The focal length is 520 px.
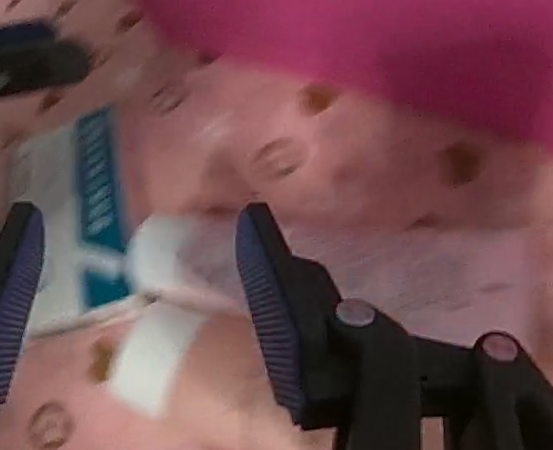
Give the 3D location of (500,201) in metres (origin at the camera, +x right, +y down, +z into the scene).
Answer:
(0.090, -0.004, 0.192)

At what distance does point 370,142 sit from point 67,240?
14.0 cm

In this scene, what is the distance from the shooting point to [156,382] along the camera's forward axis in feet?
0.545

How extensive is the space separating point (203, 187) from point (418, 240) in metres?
0.105

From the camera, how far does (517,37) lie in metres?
0.155

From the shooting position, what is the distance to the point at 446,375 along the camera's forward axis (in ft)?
0.264

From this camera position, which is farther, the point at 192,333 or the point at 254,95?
the point at 254,95

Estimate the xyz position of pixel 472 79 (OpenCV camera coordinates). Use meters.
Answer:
(0.079, -0.051, 0.187)

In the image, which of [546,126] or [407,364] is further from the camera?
[546,126]

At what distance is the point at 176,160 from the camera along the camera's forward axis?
0.812ft

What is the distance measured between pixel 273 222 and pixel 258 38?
0.153 m

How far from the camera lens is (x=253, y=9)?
0.220m

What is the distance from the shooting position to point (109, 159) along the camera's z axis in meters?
0.235

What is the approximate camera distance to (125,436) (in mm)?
184

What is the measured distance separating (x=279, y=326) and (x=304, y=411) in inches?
0.74

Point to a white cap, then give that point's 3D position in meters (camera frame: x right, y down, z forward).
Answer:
(167, 258), at (-0.040, 0.013, 0.189)

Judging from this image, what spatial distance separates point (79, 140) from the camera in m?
0.248
